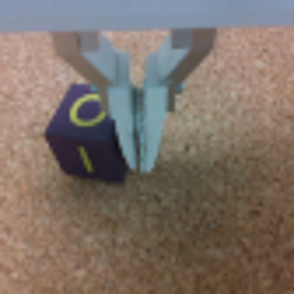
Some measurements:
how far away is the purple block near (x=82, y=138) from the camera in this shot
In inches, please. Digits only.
6.2
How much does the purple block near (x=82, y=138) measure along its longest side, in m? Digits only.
0.044
